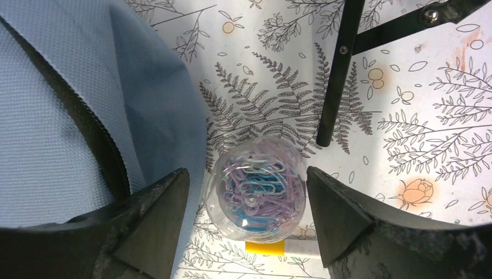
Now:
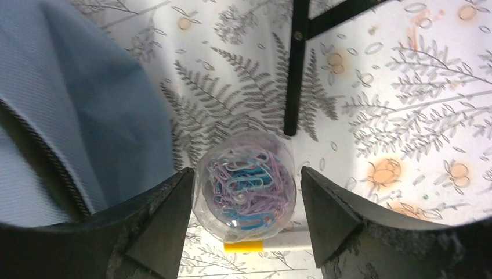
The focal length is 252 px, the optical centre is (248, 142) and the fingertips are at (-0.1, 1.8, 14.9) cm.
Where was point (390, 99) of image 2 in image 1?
[429, 119]
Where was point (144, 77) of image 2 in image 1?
[186, 76]
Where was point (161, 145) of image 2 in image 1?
[196, 143]
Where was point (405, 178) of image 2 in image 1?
[437, 200]
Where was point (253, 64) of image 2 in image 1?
[293, 72]
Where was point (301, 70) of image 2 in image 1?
[342, 82]
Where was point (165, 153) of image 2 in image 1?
[199, 151]
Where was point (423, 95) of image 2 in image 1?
[466, 117]
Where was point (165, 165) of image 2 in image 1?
[198, 162]
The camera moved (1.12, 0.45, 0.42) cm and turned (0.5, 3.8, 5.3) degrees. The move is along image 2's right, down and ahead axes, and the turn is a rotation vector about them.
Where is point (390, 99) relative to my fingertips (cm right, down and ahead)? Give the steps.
Match in image 1: (429, 119)
Lens distortion: small, but the parallax is too slight for a reliable depth
Estimated depth: about 16.3 cm
Right of the camera = (x - centre x) * depth / focal length = (390 - 248) * 16.3 / 252 = 9.2 cm
Down from the camera = (y - centre y) * depth / focal length = (99 - 142) * 16.3 / 252 = -2.8 cm
Offset = (right, down, depth) - fingertips = (9.2, -2.8, 16.3) - (-0.1, 1.8, 14.9) = (9.3, -4.6, 1.4) cm
Would closing now pinch that exact spot? no
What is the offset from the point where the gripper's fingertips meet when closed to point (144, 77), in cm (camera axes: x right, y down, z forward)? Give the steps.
Match in image 1: (186, 76)
Lens distortion: small
Corrected for the turn = (186, 76) rotated by (-0.5, -3.8, -5.3) degrees = (162, 84)
Shift in x = 162 - 144 = 18 px
Pixels from centre = 162 - 248 = -86 px
Depth = (focal length * move right - pixels from centre * move ahead) / shift = (252 * 1.12 - (-86) * 0.42) / 18 = (282.24 - (-36.12)) / 18 = 318.36 / 18 = 17.7 cm
Right of the camera = (x - centre x) * depth / focal length = (144 - 248) * 17.7 / 252 = -7.3 cm
Down from the camera = (y - centre y) * depth / focal length = (77 - 142) * 17.7 / 252 = -4.6 cm
Offset = (right, down, depth) - fingertips = (-7.3, -4.6, 17.7) - (-0.1, 1.8, 14.9) = (-7.2, -6.4, 2.8) cm
Would closing now pinch that exact spot? no
